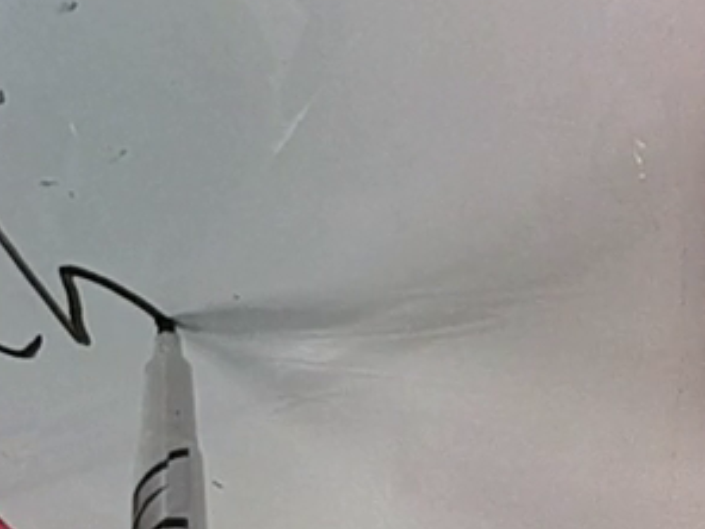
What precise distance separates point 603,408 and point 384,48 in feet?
0.26

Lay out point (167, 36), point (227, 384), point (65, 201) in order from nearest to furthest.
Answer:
point (167, 36) → point (65, 201) → point (227, 384)

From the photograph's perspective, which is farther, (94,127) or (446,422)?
(446,422)

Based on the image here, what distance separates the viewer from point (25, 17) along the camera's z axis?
9.9 centimetres

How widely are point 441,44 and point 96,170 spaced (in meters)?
0.05

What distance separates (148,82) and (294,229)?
0.03 metres

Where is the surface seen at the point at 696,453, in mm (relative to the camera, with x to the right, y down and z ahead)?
(69, 37, 151)

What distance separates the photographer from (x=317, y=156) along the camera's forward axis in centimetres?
11.2

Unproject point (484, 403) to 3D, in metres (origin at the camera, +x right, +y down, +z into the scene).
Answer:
(0.024, 0.025, 0.146)

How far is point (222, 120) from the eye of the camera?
0.356 ft

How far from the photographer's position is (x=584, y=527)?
171 millimetres

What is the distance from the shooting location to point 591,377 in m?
0.14

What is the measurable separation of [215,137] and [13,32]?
0.103ft

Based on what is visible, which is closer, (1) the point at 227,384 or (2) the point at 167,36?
(2) the point at 167,36

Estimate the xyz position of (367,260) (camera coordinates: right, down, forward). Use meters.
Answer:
(0.002, -0.001, 0.124)

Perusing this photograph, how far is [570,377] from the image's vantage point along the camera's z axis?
139 millimetres

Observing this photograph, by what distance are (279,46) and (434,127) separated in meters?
0.02

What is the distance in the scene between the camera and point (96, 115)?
0.11m

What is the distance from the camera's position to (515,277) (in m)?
0.12

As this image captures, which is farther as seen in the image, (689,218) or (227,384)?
(227,384)

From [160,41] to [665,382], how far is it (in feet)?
0.33

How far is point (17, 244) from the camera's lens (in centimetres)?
13.0

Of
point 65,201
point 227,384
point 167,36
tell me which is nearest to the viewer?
point 167,36
